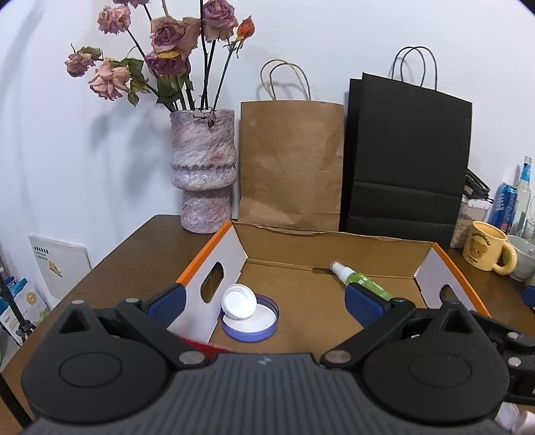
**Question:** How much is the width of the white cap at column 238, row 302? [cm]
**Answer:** My estimate is 4.1 cm.

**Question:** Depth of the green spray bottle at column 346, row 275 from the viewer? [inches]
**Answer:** Roughly 13.1 in from the viewpoint.

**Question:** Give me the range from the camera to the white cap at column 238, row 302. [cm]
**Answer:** That's 27.7 cm.

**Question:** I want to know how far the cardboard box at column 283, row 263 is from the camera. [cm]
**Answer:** Close to 38.9 cm.

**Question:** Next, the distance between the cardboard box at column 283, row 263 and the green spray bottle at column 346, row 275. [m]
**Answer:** Estimated: 0.103 m.

